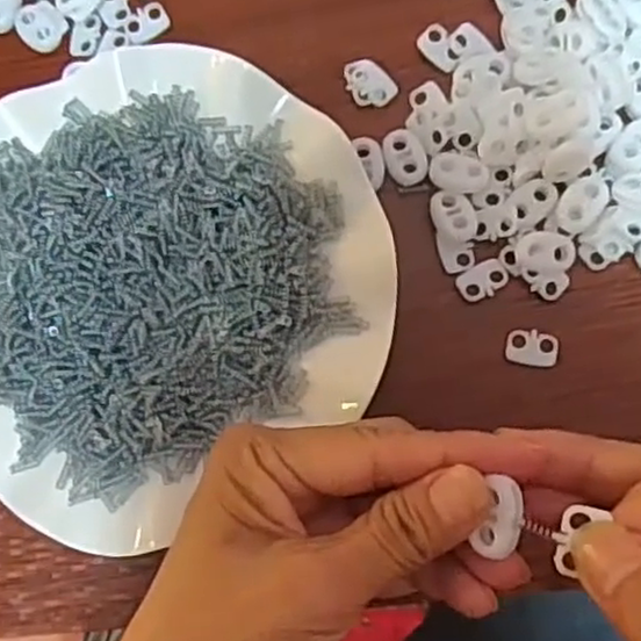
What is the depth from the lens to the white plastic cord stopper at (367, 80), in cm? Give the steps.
Edges: (345, 88), (398, 88)
Physical span parallel to the image plane ≈ 2.1 cm
Apparent span = 398 − 345 = 53 px
Focal length ≈ 810 px
Depth = focal length × physical span ÷ apparent span = 810 × 2.1 ÷ 53 = 32.1 cm
